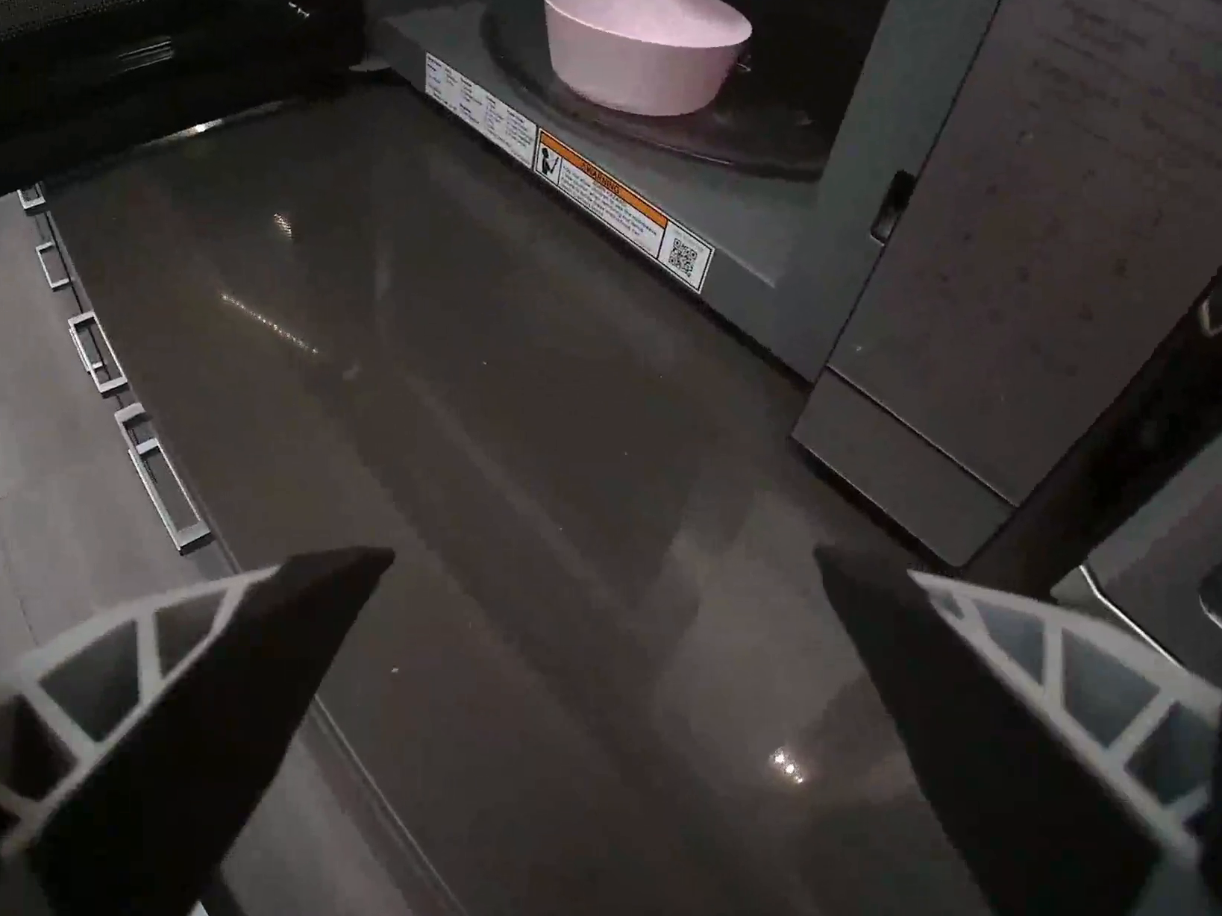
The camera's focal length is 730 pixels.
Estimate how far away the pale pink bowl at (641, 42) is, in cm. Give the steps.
Real span: about 10.2 cm
Edge pixels: (546, 23), (733, 67)
Span in the image = sqrt((733 - 546)^2 + (67 - 23)^2) = 192 px
Distance from the camera = focal length * real span / span in the image = 730 * 10.2 / 192 = 38.8 cm
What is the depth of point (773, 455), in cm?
31.6
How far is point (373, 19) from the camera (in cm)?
49.1
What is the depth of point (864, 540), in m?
0.29
